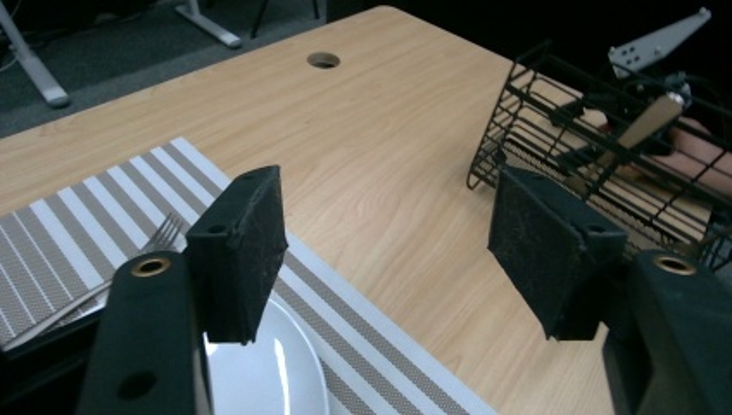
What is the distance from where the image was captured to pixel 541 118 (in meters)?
0.521

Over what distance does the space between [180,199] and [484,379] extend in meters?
0.310

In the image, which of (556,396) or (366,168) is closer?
(556,396)

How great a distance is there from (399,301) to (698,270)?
25.8 centimetres

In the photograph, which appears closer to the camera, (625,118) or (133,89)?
(625,118)

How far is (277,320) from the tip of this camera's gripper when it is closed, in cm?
20.2

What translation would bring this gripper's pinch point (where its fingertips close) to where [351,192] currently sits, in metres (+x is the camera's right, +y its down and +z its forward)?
(-0.020, -0.011, 0.280)

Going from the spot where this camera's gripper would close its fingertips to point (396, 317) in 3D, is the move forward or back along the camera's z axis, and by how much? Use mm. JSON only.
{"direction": "forward", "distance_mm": 195}

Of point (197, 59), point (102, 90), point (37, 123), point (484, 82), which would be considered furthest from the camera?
point (197, 59)

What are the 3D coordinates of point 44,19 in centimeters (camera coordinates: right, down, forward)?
(-148.5, -86.5, 171.8)

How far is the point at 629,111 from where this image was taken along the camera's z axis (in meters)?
0.406

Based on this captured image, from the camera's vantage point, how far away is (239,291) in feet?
0.253

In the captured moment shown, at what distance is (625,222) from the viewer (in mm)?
396

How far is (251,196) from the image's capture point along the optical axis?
89 mm

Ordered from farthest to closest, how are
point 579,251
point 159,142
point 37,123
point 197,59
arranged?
point 197,59, point 37,123, point 159,142, point 579,251

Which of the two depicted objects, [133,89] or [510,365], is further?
[133,89]

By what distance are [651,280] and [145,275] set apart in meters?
0.089

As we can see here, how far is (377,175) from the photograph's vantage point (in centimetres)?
40.8

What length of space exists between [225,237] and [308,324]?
23.5cm

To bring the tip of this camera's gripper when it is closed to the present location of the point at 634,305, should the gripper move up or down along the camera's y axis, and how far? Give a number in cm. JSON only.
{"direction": "down", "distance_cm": 2.2}

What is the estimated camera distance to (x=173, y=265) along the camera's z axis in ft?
0.233

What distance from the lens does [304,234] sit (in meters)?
0.347

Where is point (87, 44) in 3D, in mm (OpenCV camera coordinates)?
(-1318, -772, 1754)

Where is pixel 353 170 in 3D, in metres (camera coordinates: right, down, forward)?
(-0.014, -0.041, 0.410)

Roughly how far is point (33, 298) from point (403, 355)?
0.285 meters

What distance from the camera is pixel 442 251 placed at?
1.149 feet

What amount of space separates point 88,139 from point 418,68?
43.9 cm
